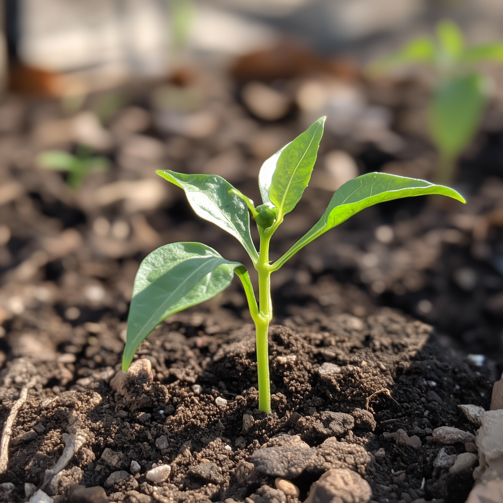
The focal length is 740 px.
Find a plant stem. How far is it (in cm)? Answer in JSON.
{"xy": [264, 323], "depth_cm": 20.8}
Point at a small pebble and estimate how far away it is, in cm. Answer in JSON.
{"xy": [452, 435], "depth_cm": 21.4}
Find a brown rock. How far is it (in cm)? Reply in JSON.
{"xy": [132, 376], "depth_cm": 23.0}
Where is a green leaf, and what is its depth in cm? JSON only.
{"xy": [362, 200], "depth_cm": 18.9}
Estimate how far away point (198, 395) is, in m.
0.231
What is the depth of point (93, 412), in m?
0.225
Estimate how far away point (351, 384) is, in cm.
23.1
